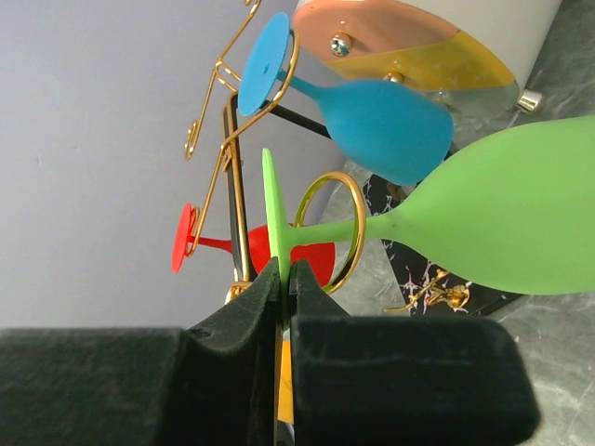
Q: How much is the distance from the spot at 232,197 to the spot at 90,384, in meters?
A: 0.256
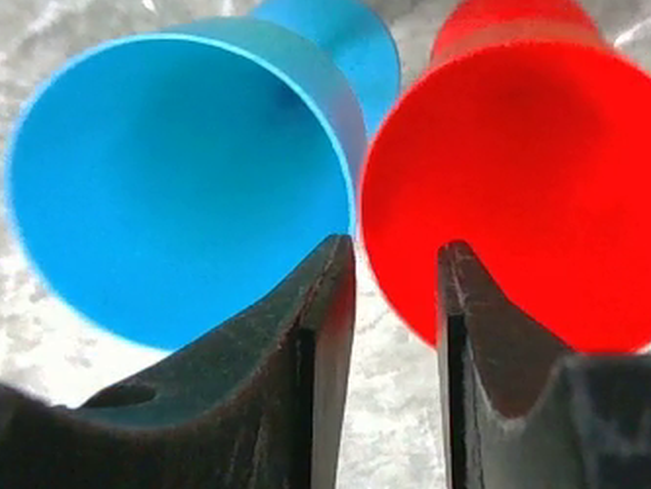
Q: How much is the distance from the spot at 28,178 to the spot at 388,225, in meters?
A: 0.088
